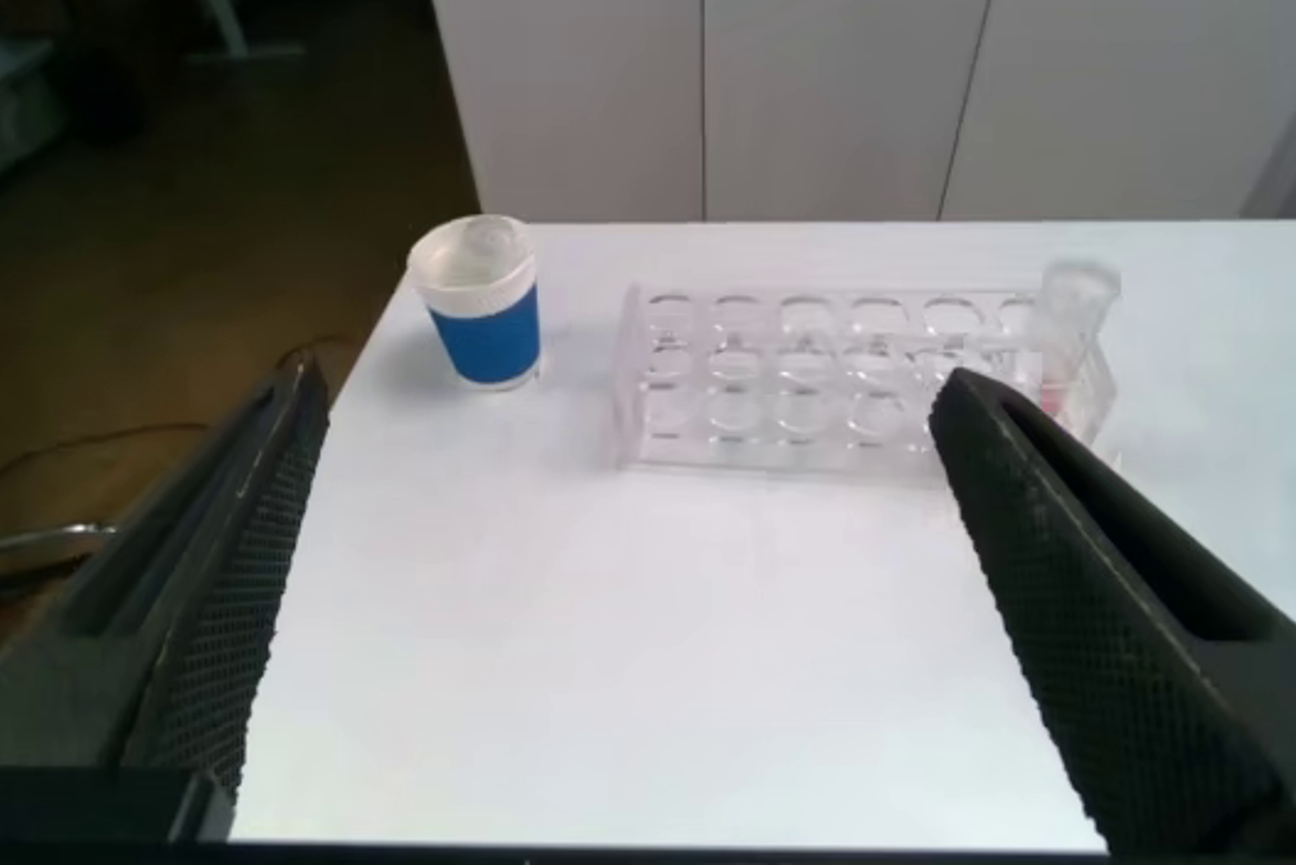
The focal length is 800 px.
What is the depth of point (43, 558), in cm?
142.6
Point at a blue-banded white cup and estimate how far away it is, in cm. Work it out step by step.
Location: (474, 259)
Endpoints: (456, 219), (512, 385)
Span in pixels = sqrt((512 - 456)**2 + (385 - 219)**2) = 175 px
Actual span ~ 10.9 cm
Depth = focal length * actual span / span in pixels = 800 * 10.9 / 175 = 49.8 cm
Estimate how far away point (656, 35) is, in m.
1.18
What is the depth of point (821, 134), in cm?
127.8
